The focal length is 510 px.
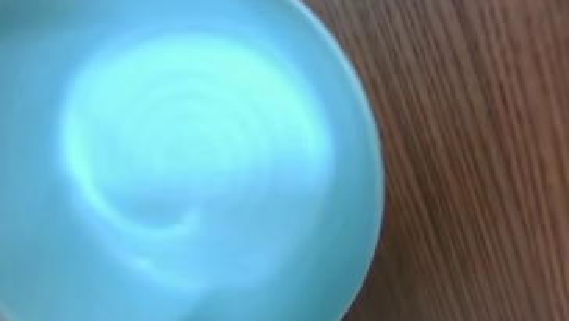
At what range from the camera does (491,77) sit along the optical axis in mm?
161

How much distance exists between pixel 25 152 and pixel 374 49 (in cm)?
12.1

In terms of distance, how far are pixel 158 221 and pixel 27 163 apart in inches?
1.91

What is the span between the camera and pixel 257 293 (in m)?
0.178

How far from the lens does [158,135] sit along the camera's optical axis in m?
0.175

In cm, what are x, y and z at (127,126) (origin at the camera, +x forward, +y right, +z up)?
(17.5, -5.4, 1.2)

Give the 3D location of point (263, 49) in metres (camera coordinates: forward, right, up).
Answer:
(0.166, -0.007, 0.035)

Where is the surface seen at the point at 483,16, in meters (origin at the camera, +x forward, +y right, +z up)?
(0.158, 0.060, 0.043)

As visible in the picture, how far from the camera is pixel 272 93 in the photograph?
0.168 m

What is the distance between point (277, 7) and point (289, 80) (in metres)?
0.023

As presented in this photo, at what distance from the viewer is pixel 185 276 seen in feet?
0.601

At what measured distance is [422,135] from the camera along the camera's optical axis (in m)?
0.166

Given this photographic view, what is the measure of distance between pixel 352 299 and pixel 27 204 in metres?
0.116

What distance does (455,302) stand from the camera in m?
0.174

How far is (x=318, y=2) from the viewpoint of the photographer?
16.3 centimetres

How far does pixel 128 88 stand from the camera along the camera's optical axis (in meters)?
0.173

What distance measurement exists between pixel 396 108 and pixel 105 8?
0.099 metres

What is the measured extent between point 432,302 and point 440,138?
0.058m
